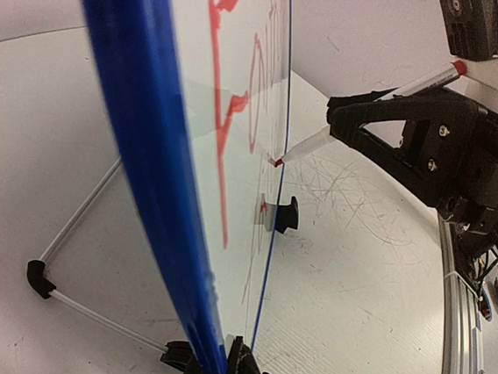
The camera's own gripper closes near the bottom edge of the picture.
side shift to align with the marker located at 451,72 (metres; count right as positive)	0.126
the marker located at 451,72 forward offset from the gripper tips along the tool axis (metres)	0.080
the marker located at 451,72 up/down offset (gripper frame) (metres; use signs: + is up)	0.102
